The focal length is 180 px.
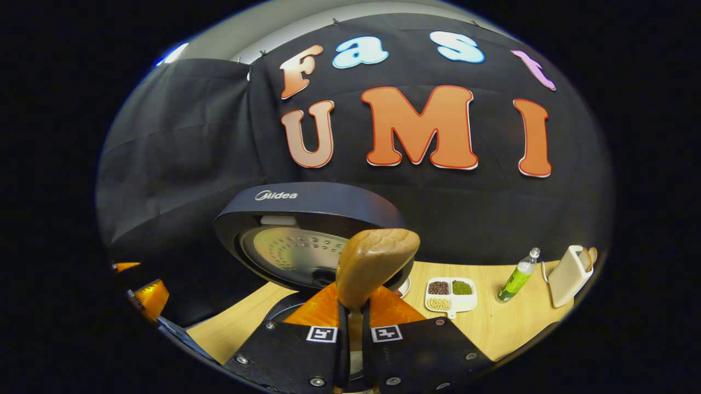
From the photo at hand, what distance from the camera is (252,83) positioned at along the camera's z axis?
1.999 ft

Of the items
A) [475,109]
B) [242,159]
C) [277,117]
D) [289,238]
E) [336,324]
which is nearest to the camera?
[336,324]

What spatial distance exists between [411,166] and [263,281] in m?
1.230

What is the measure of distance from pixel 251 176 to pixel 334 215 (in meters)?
0.924

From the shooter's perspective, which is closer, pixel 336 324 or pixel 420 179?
pixel 336 324

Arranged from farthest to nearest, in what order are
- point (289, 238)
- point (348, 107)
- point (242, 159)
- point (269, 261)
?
point (242, 159)
point (348, 107)
point (269, 261)
point (289, 238)

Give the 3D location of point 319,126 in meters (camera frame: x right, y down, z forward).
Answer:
(-0.125, -0.326, 0.608)

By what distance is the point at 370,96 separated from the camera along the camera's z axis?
0.490 metres

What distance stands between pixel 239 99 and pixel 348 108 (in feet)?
2.265

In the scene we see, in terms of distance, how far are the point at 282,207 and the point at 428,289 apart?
0.505m

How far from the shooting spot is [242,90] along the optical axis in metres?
0.645

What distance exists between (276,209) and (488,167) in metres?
0.577

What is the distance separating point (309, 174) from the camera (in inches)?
27.92

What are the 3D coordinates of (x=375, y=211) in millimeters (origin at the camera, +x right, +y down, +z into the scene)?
(17, 8, 119)

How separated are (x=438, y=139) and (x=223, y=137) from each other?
1108mm

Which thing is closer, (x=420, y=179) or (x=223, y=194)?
(x=420, y=179)

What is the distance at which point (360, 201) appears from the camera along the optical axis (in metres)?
0.121

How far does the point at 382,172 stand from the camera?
1.885 feet

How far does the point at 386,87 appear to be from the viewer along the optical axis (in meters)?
0.457

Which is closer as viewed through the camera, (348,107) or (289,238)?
(289,238)

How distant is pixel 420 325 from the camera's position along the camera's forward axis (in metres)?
0.061

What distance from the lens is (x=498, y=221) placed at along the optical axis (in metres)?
0.441

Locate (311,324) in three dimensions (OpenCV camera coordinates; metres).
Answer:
(-0.022, 0.077, 0.072)
